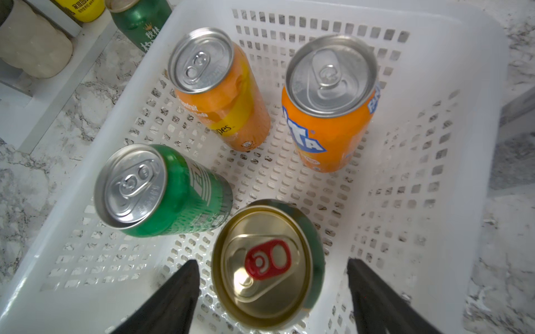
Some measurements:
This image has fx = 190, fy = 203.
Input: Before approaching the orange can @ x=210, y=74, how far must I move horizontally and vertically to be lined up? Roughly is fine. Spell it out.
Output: Left four centimetres; up eight centimetres
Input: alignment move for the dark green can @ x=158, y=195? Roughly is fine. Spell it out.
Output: Left seven centimetres; up two centimetres
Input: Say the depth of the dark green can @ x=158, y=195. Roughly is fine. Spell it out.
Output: Twelve centimetres
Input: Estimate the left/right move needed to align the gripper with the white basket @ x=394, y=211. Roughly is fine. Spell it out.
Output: Right ten centimetres
